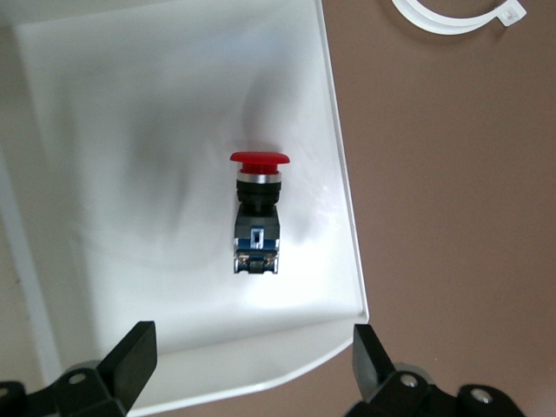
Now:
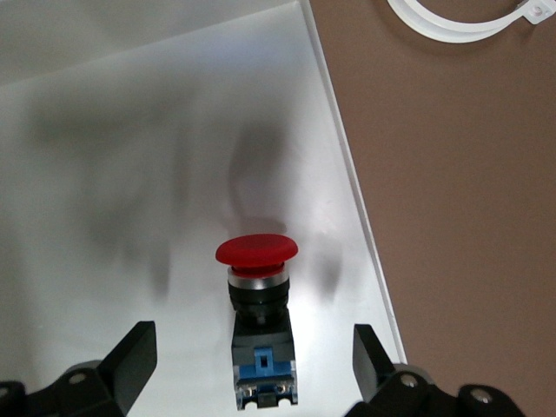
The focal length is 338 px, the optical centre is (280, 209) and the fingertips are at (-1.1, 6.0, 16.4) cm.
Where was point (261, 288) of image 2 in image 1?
[261, 183]
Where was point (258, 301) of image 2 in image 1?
[257, 192]
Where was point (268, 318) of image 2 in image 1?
[263, 207]
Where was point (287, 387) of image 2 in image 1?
[271, 260]
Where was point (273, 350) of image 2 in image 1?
[264, 230]
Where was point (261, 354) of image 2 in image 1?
[256, 231]
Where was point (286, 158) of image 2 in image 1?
[287, 98]
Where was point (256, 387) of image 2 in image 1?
[249, 256]
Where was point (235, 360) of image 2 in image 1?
[236, 234]
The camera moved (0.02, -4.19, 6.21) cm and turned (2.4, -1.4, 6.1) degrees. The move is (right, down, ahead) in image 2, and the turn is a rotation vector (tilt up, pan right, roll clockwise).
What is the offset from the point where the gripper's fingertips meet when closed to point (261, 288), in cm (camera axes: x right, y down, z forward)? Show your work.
In image 1: (261, 183)
Lens distortion: small
With the camera's turn undone = (261, 183) rotated by (-2.4, 1.4, -6.1) degrees = (267, 199)
Parallax in y = 199 - 288 = -89 px
Pixels from centre = 199 - 209 = -10 px
Depth = (focal length × move down - pixels from centre × move ahead) / parallax = (338 × (-4.19) - (-10) × 6.21) / (-89) = (-1416.22 - (-62.1)) / (-89) = -1354.12 / (-89) = 15.2 cm
Right of the camera = (x - centre x) × depth / focal length = (261 - 280) × 15.2 / 338 = -0.9 cm
Down from the camera = (y - centre y) × depth / focal length = (288 - 209) × 15.2 / 338 = 3.6 cm
From the fingertips = (right, down, depth) - fingertips = (-0.9, 3.6, 15.2) - (-1.1, 6.0, 16.4) = (0.2, -2.4, -1.2) cm
Between the fingers? no
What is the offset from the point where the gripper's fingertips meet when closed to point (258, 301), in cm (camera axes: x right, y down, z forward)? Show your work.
In image 1: (257, 192)
Lens distortion: small
With the camera's turn undone = (257, 192) rotated by (-2.4, 1.4, -6.1) degrees = (264, 208)
Parallax in y = 208 - 301 = -93 px
Pixels from centre = 208 - 209 = -1 px
Depth = (focal length × move down - pixels from centre × move ahead) / parallax = (338 × (-4.19) - (-1) × 6.21) / (-93) = (-1416.22 - (-6.21)) / (-93) = -1410.01 / (-93) = 15.2 cm
Right of the camera = (x - centre x) × depth / focal length = (258 - 280) × 15.2 / 338 = -1.0 cm
Down from the camera = (y - centre y) × depth / focal length = (301 - 209) × 15.2 / 338 = 4.1 cm
From the fingertips = (right, down, depth) - fingertips = (-1.0, 4.1, 15.2) - (-1.1, 6.0, 16.4) = (0.1, -1.9, -1.2) cm
Between the fingers? no
